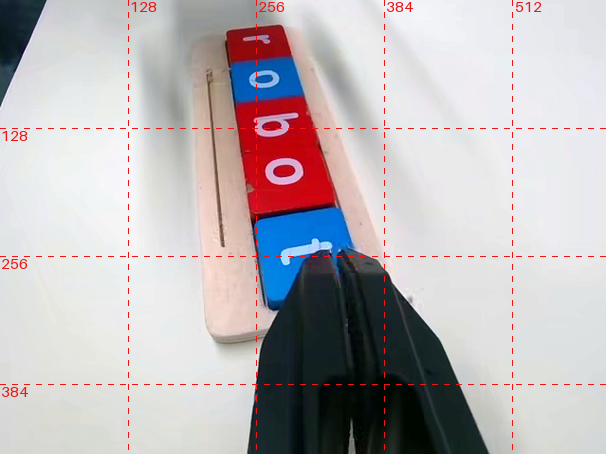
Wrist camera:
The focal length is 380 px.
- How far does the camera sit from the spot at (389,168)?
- 180 millimetres
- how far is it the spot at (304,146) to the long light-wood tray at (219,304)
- 74 millimetres
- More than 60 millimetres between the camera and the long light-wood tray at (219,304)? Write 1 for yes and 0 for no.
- 1
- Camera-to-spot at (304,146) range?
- 158 millimetres
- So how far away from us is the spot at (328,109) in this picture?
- 194 millimetres
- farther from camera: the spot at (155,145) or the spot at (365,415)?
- the spot at (155,145)
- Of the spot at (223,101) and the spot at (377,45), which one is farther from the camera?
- the spot at (377,45)
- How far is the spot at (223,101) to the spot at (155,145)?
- 42 millimetres
